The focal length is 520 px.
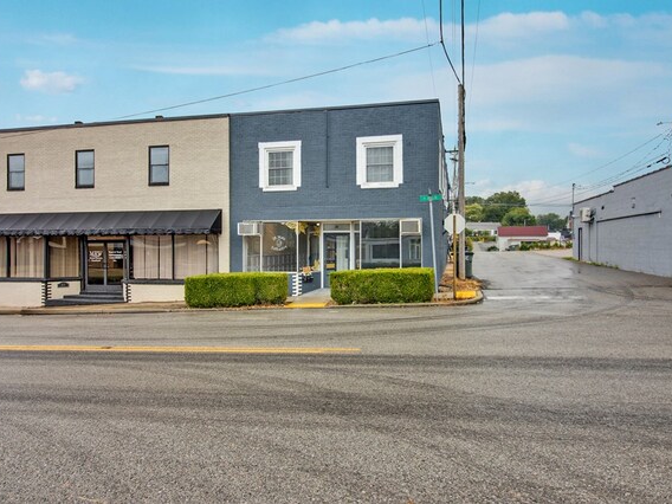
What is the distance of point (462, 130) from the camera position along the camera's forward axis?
69.0 feet

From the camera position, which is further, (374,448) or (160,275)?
(160,275)

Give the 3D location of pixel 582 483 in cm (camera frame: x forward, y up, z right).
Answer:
(357, -160, 170)

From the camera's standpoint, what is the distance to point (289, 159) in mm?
19474

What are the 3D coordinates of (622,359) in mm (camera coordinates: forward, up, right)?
(7414, -1535, 4116)

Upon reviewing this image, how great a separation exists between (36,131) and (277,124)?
10.5 metres

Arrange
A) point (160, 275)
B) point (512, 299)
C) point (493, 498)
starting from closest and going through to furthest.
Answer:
point (493, 498) → point (512, 299) → point (160, 275)

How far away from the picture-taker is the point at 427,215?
1834 cm

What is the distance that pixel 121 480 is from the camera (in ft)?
12.5

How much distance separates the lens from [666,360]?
7275mm

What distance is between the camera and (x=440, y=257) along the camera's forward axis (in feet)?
73.8

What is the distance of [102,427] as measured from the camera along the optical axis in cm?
498

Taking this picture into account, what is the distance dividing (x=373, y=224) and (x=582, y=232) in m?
27.8

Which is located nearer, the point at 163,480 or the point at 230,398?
the point at 163,480

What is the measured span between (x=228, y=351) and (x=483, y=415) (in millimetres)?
4842

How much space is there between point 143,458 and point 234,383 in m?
2.29

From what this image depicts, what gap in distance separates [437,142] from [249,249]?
8.02m

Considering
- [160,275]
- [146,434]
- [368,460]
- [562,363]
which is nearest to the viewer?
[368,460]

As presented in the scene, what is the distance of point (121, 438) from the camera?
468 centimetres

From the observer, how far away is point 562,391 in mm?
5831

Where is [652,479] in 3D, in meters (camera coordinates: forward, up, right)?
(3.60, -1.59, 2.20)

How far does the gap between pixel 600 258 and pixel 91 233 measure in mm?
30408

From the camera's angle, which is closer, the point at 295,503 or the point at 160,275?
the point at 295,503
